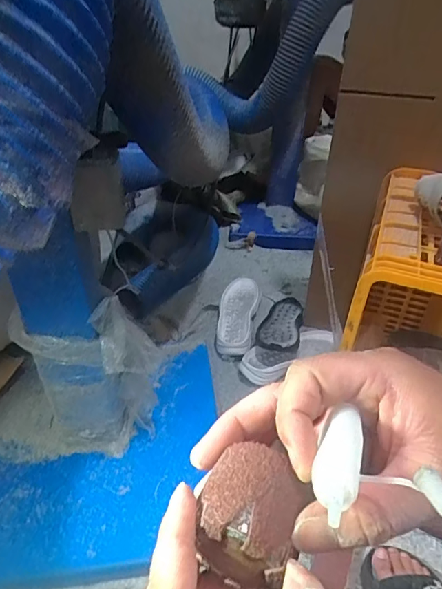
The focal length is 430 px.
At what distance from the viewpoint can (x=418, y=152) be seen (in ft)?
3.550

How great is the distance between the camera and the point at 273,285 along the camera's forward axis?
4.413ft

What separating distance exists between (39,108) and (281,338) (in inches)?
35.24

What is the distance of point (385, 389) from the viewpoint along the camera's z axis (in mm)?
184

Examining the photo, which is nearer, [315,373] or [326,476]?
[326,476]

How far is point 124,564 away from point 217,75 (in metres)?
2.022

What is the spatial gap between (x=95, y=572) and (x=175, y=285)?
74.5 cm

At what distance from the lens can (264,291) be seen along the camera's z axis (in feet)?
4.301

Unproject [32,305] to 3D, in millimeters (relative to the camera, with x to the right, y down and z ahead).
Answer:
(-278, 16, 637)

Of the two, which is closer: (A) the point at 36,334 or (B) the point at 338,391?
(B) the point at 338,391

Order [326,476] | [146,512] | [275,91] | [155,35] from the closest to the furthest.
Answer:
[326,476], [155,35], [146,512], [275,91]

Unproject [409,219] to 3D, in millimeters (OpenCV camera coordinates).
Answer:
(313, -124, 718)

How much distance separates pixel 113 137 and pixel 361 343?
698 mm

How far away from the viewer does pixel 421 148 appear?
105.4cm

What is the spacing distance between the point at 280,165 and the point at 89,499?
116.1cm

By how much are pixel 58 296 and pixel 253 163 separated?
135.1 centimetres

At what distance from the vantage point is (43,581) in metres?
0.676

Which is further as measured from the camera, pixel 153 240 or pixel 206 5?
pixel 206 5

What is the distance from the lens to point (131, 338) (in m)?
0.721

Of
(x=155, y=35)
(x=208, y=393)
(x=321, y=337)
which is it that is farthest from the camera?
(x=321, y=337)

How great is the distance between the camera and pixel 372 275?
1.908ft

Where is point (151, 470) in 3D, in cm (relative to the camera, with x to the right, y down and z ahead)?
(-12.9, 32.6, 79.9)

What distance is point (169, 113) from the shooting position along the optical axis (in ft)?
1.898
